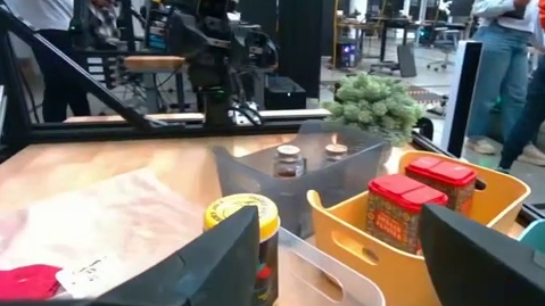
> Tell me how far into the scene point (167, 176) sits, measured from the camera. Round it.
55 centimetres
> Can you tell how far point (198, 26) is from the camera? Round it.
57 centimetres
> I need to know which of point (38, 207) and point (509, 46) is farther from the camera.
Point (509, 46)
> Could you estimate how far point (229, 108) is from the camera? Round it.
74 centimetres
